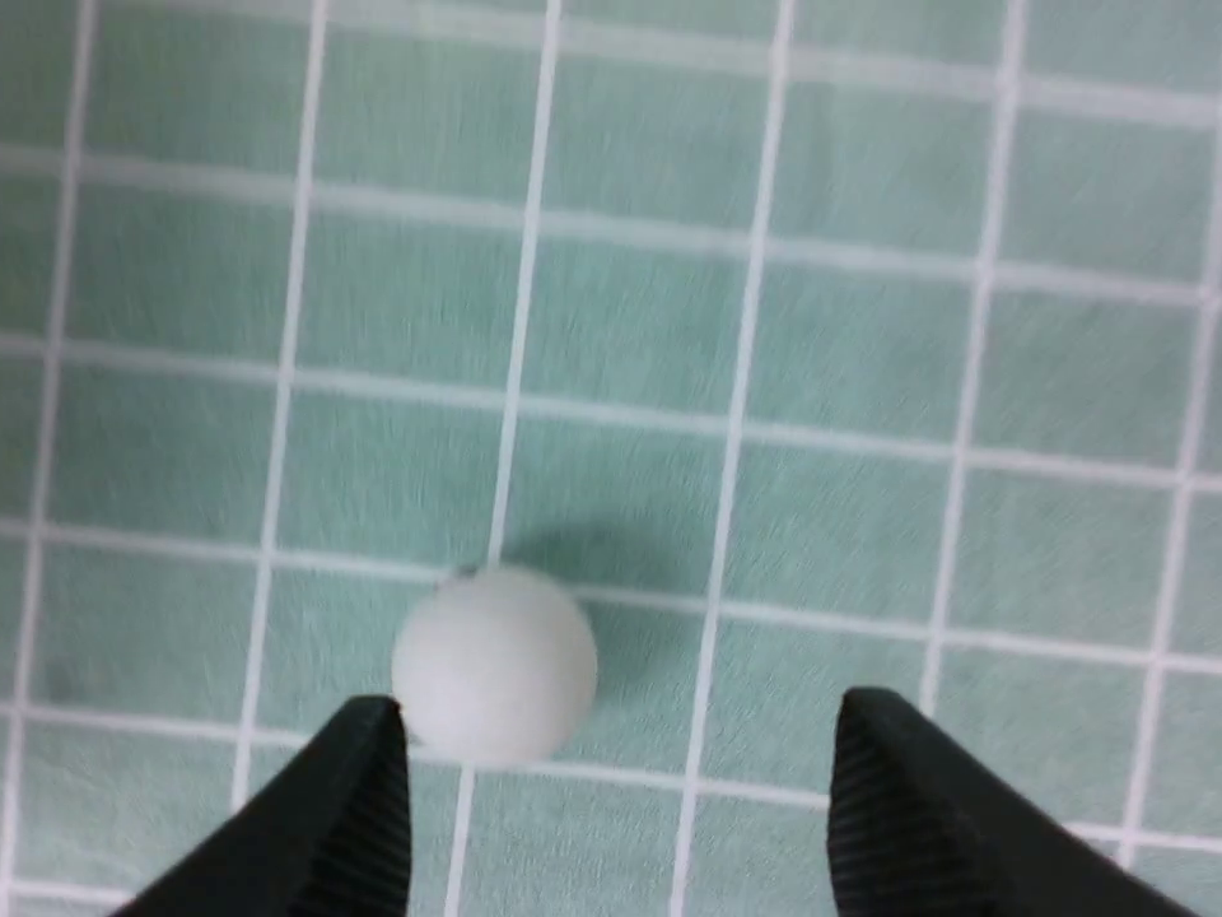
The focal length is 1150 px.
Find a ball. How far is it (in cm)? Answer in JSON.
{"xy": [494, 664], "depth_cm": 21.8}
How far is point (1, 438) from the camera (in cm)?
25.0
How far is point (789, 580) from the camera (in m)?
0.25
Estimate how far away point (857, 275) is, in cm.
25.1
